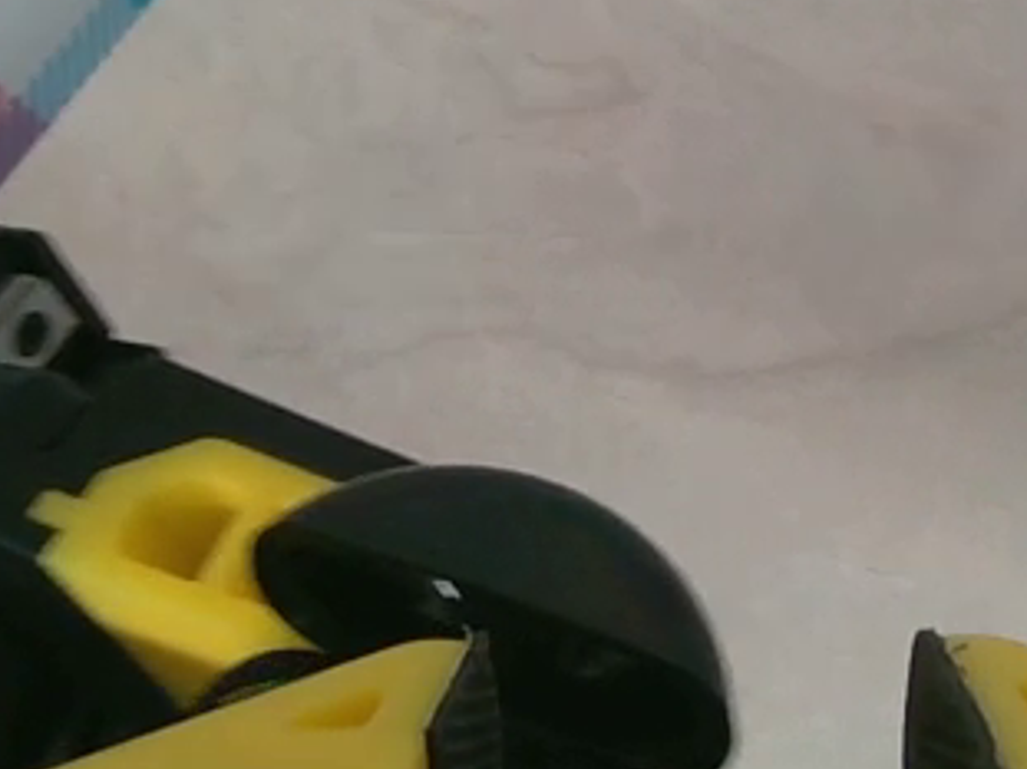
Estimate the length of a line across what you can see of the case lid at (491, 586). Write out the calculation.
Physical span ≈ 4.2 cm
Opposite edges: (294, 508), (727, 681)
Apparent span = sqrt((727 - 294)^2 + (681 - 508)^2) = 466 px
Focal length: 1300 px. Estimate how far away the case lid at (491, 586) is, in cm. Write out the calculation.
Depth = focal length * physical span / apparent span = 1300 * 4.2 / 466 = 11.7 cm
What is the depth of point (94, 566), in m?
0.127
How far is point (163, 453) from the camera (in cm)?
13.7
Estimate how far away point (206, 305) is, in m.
0.575
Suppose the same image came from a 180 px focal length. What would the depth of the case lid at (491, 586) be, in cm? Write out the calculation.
Depth = focal length * physical span / apparent span = 180 * 4.2 / 466 = 1.6 cm
